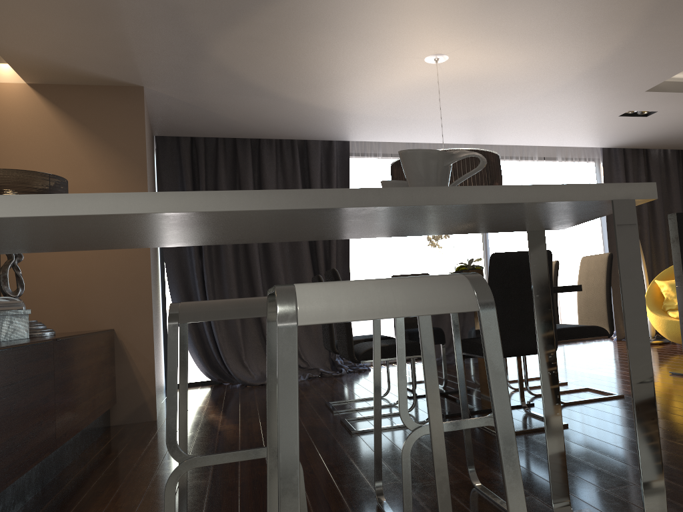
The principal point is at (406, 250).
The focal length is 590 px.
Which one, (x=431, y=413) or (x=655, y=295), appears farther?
(x=655, y=295)

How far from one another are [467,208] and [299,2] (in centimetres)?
255

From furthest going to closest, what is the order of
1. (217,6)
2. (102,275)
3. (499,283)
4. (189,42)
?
(102,275)
(189,42)
(217,6)
(499,283)

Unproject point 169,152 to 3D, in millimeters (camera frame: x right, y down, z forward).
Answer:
(-2427, -1006, 6030)

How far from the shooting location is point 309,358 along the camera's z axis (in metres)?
6.28

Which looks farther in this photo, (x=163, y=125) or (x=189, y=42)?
(x=163, y=125)

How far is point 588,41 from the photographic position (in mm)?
4226

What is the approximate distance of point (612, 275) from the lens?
763 cm

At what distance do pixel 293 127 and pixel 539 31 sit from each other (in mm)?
2691

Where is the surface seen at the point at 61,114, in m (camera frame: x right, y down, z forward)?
(-2.52, -0.99, 4.29)

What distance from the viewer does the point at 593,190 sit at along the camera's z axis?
1.38 m

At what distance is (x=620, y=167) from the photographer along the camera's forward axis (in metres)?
7.81

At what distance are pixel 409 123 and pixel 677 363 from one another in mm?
3379

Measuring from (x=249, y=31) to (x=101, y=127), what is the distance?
1.51 meters

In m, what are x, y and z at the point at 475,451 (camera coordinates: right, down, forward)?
(0.34, 0.97, 2.83)

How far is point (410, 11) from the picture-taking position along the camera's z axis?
3595mm

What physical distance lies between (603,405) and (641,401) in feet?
8.12

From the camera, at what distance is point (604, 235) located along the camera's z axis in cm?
812

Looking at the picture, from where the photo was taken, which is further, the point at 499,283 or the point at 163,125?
the point at 163,125

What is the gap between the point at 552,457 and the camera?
1953 millimetres

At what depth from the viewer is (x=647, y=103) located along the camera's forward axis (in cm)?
584

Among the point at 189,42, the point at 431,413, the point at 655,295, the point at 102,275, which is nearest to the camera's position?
the point at 431,413

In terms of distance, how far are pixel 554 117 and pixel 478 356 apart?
3.59 meters
